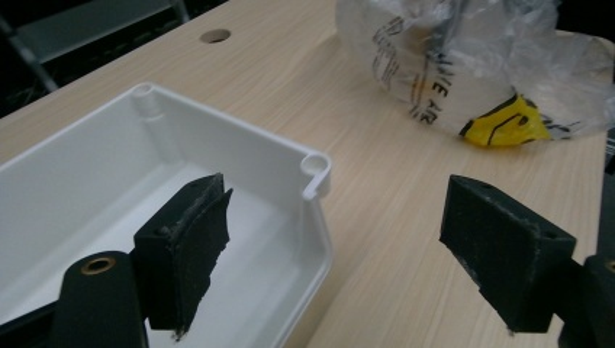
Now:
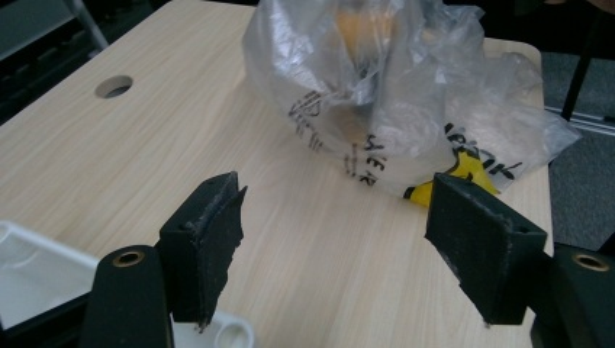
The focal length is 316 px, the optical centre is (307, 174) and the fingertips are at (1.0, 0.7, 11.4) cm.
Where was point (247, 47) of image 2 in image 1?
out of view
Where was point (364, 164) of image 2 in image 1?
[430, 91]
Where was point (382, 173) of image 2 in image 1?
[444, 100]
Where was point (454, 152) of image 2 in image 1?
[513, 89]
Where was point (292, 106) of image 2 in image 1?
[377, 31]
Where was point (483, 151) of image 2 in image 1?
[541, 114]
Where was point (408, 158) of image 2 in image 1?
[472, 78]
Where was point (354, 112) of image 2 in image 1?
[431, 30]
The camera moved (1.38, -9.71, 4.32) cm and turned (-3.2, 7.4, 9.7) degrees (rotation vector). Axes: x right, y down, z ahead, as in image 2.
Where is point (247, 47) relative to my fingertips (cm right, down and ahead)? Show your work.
Same point in image 1: out of view, so can't triangulate
Depth by eye ≈ 23.8 cm
Right of the camera = (x - centre x) × depth / focal length = (247 - 307) × 23.8 / 316 = -4.5 cm
Down from the camera = (y - centre y) × depth / focal length = (47 - 174) × 23.8 / 316 = -9.6 cm
From the fingertips = (right, down, depth) - fingertips = (-4.5, -9.6, 23.8) - (1.0, 0.7, 11.4) = (-5.5, -10.3, 12.4) cm
Is that point where the fingertips would close? no
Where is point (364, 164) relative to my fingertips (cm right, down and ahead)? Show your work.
Same point in image 1: (430, 91)
Lens distortion: small
Without the rotation = (430, 91) rotated by (3.2, -7.4, -9.7) degrees = (370, 60)
Parallax in y = 60 - 164 = -104 px
Pixels from centre = 60 - 174 = -114 px
Depth = (focal length × move down - pixels from centre × move ahead) / parallax = (316 × (-9.71) - (-114) × 4.32) / (-104) = (-3068.36 - (-492.48)) / (-104) = -2575.88 / (-104) = 24.8 cm
Right of the camera = (x - centre x) × depth / focal length = (364 - 307) × 24.8 / 316 = 4.5 cm
Down from the camera = (y - centre y) × depth / focal length = (164 - 174) × 24.8 / 316 = -0.8 cm
From the fingertips = (right, down, depth) - fingertips = (4.5, -0.8, 24.8) - (1.0, 0.7, 11.4) = (3.5, -1.5, 13.4) cm
Is that point where the fingertips would close? no
